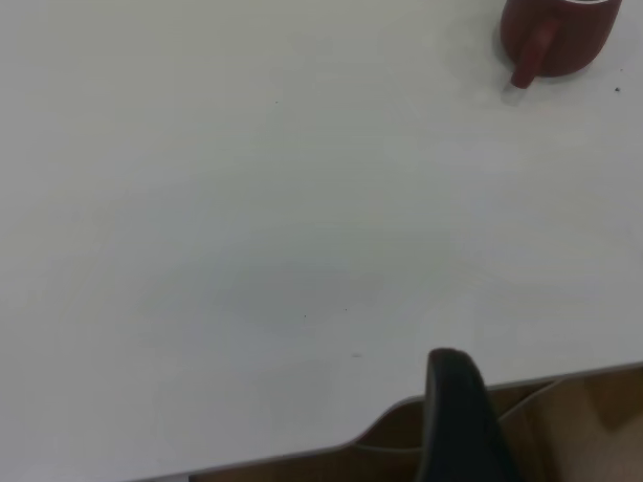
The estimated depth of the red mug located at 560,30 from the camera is 0.513 m.
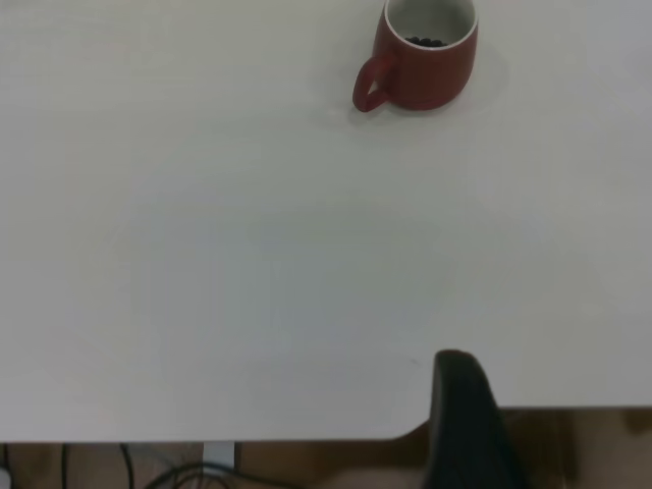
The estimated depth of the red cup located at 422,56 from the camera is 0.517 m.
